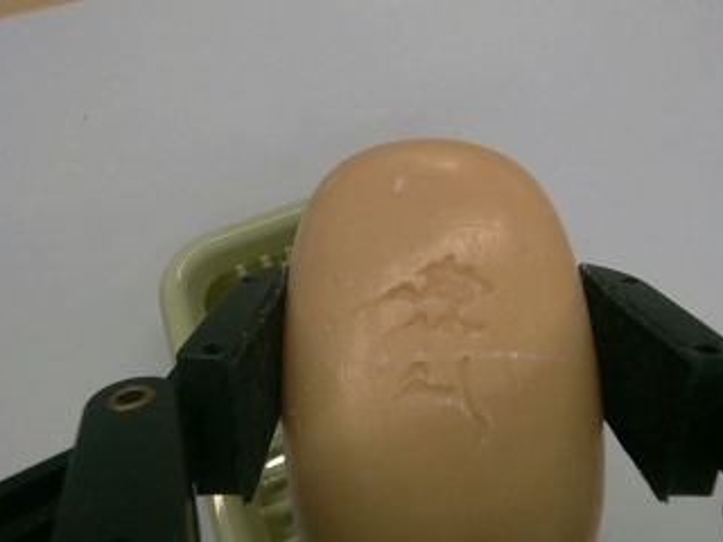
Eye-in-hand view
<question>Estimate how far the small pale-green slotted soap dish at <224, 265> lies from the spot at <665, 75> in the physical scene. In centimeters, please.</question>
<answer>They're about 22.1 cm apart.</answer>
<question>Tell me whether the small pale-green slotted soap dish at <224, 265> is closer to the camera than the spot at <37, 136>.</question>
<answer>yes</answer>
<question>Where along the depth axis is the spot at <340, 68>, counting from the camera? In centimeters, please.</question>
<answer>Depth: 23.5 cm.</answer>
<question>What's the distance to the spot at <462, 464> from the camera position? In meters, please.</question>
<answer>0.070 m from the camera.</answer>
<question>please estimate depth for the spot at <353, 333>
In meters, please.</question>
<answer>The spot at <353, 333> sits about 0.077 m away.</answer>
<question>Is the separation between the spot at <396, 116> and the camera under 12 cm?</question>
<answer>no</answer>
